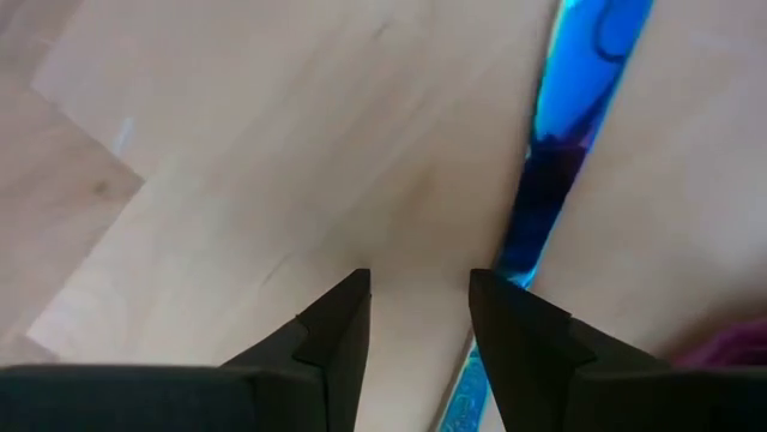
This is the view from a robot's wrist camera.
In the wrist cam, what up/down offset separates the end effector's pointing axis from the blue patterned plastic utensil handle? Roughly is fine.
67 mm up.
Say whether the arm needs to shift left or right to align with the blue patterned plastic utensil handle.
Right.
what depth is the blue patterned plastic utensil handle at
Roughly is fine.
89 mm.
